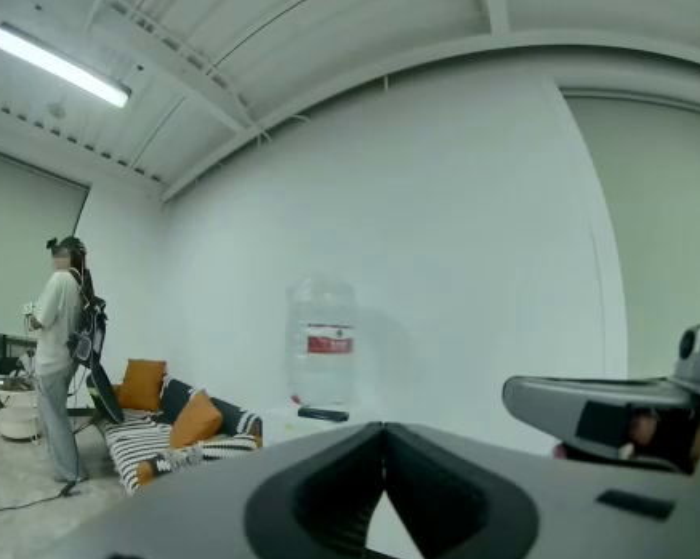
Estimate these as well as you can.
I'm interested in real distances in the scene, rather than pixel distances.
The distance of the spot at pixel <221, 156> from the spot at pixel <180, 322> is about 157 centimeters.
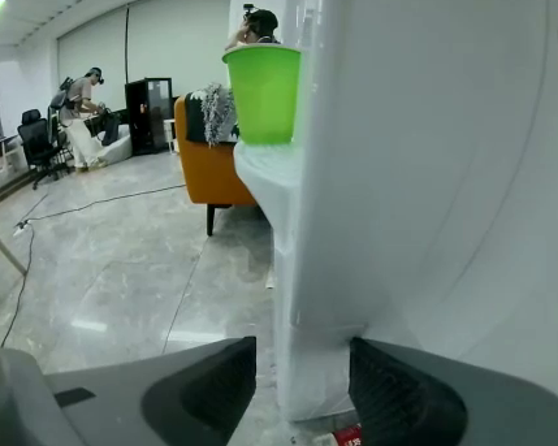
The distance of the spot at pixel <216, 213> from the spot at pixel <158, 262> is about 41 centimeters.
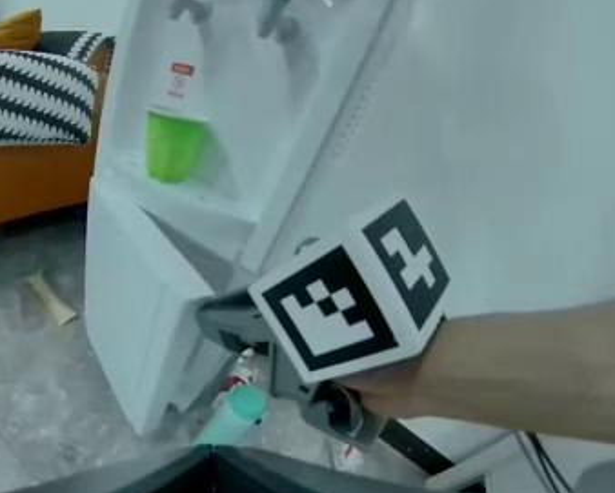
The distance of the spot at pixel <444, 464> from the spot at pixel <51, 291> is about 125 centimeters.
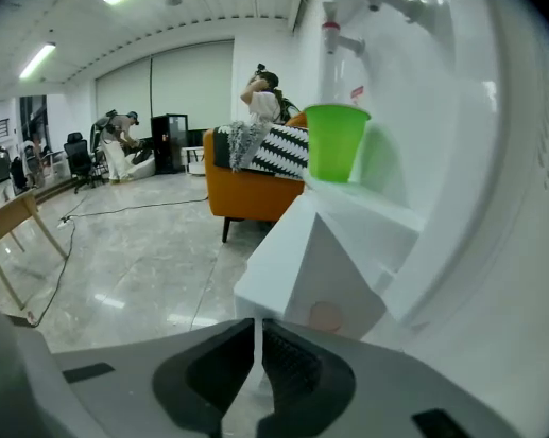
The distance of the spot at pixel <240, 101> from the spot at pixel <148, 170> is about 199 centimeters.
